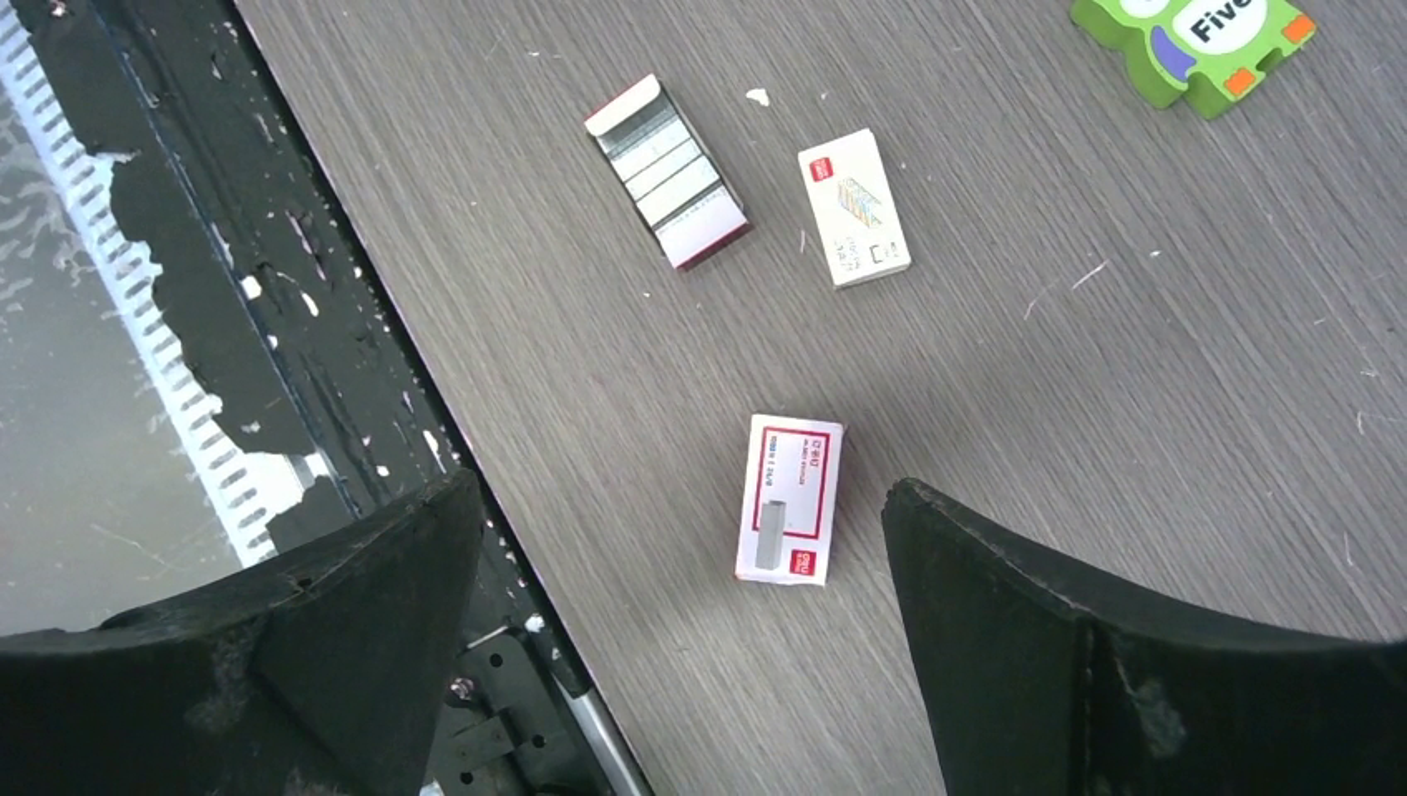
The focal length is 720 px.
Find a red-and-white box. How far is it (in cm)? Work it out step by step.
Location: (793, 446)
Edge pixels: (780, 584), (798, 419)
Span in pixels = √((798 − 780)² + (584 − 419)²) = 166 px
Real span ≈ 6.7 cm
Distance from the camera = focal length × real span ÷ span in pixels = 720 × 6.7 ÷ 166 = 29.1 cm
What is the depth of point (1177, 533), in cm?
27.7
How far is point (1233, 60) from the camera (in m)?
0.255
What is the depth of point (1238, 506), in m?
0.273
